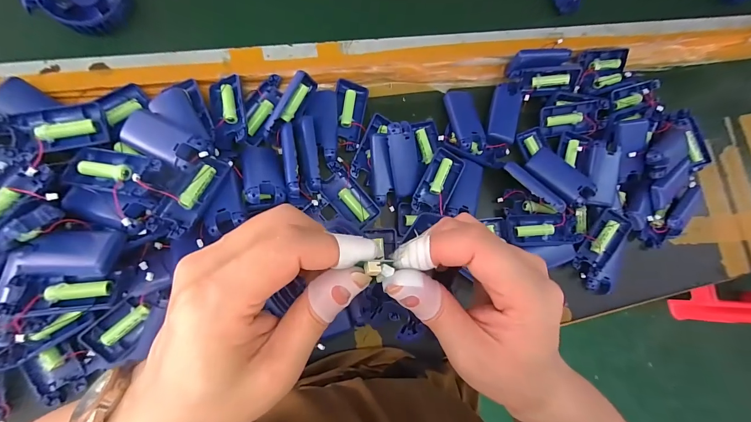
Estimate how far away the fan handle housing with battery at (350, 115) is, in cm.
44.1
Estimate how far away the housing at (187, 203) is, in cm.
33.9
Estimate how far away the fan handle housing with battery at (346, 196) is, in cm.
42.3
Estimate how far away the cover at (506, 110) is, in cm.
47.6
